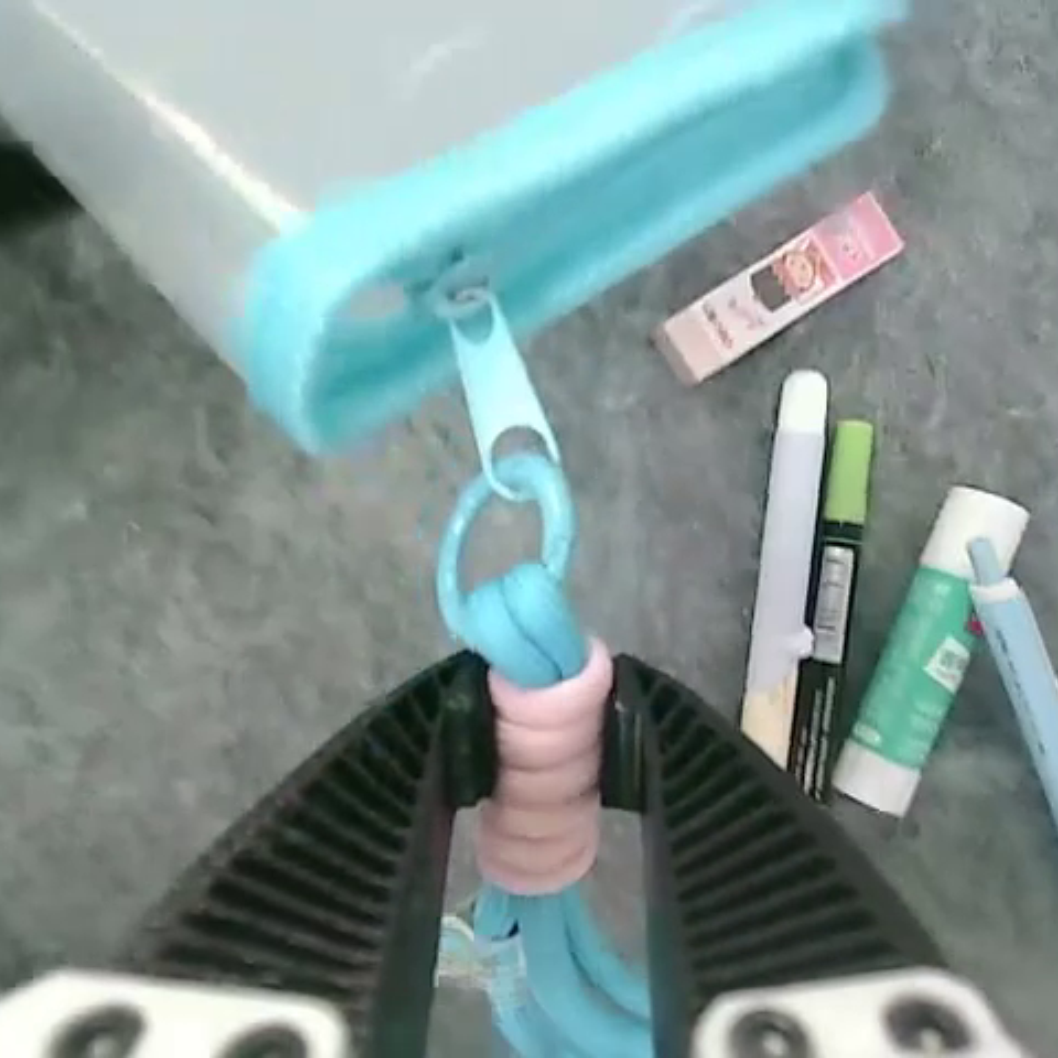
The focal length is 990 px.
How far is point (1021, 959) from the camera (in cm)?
26.7
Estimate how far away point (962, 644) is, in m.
0.244
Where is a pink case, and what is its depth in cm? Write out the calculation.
Location: (779, 316)
Edges: (670, 359), (889, 218)
Span in the image = sqrt((889 - 670)^2 + (359 - 218)^2) = 260 px
Physical span ≈ 6.2 cm
Distance from the camera = focal length * physical span / span in the image = 990 * 6.2 / 260 = 23.6 cm
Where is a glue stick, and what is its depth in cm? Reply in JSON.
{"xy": [918, 649], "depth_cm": 24.2}
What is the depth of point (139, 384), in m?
0.221
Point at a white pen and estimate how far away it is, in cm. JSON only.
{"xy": [785, 563], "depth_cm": 24.3}
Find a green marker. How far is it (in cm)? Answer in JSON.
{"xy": [838, 574], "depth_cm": 24.7}
